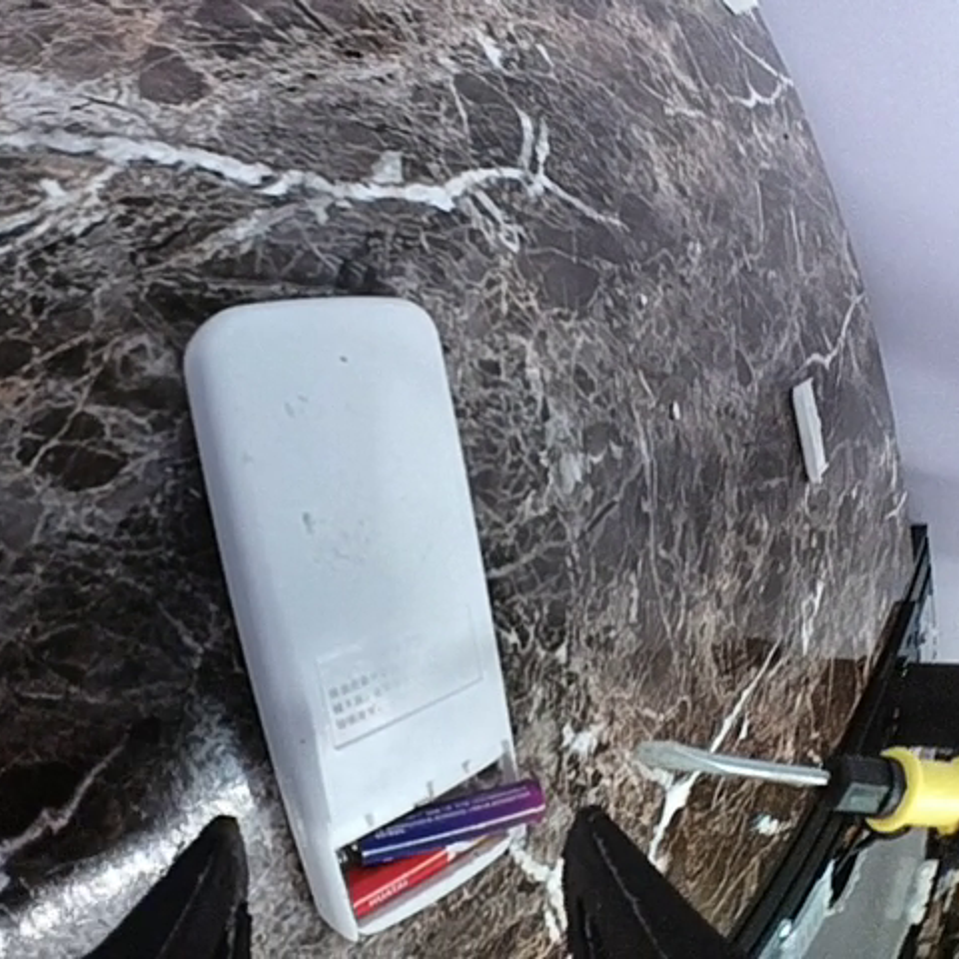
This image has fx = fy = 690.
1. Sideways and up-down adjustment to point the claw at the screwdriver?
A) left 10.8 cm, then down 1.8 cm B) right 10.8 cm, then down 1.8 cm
B
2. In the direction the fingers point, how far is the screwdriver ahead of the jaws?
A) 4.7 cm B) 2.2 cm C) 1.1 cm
C
